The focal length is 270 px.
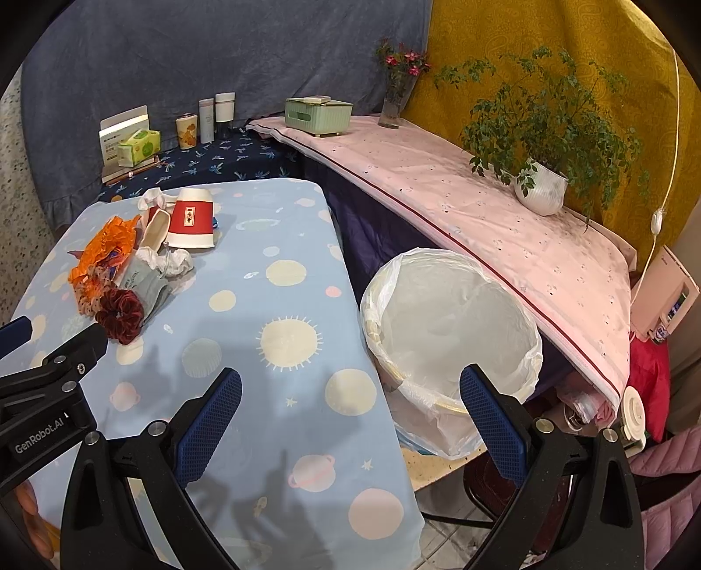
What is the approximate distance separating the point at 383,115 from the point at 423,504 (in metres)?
1.56

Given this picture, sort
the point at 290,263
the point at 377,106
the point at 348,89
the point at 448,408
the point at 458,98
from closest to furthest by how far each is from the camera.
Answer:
1. the point at 448,408
2. the point at 290,263
3. the point at 458,98
4. the point at 348,89
5. the point at 377,106

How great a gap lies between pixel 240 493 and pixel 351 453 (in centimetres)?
10.5

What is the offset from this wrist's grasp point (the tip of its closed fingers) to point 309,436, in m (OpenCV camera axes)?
(-0.039, 0.088, 0.085)

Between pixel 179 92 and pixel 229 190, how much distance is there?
2.264ft

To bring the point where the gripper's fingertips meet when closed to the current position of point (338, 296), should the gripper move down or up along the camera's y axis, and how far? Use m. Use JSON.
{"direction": "up", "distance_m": 0.035}

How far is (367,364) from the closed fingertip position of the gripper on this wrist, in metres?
0.15

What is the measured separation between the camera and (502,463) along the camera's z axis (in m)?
0.07

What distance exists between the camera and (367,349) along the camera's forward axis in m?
0.29

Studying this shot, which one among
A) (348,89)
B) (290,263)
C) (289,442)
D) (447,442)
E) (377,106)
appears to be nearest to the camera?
(289,442)

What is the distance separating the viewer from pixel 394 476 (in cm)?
19.7

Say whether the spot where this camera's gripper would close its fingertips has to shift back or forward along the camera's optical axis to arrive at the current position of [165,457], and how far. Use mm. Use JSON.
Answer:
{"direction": "back", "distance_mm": 76}

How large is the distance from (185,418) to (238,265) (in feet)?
1.01

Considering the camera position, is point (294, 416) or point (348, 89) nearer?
point (294, 416)

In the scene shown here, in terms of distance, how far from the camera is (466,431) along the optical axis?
24.8 cm

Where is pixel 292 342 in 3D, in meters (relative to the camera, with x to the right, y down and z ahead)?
(-0.064, 0.050, 0.279)

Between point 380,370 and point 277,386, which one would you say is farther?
point 380,370

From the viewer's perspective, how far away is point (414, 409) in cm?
24.7

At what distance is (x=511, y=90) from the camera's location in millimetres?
568

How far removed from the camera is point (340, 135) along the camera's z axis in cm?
78.8

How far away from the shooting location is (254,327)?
0.28 meters

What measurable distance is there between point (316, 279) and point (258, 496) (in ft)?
0.86

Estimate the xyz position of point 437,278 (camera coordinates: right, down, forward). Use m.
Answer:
(0.135, -0.026, 0.416)

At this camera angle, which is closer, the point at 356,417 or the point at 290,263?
the point at 356,417

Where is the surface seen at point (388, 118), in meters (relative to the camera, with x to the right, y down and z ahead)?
(0.161, -0.785, 1.021)

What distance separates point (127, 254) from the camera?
276mm

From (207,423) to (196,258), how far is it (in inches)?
13.35
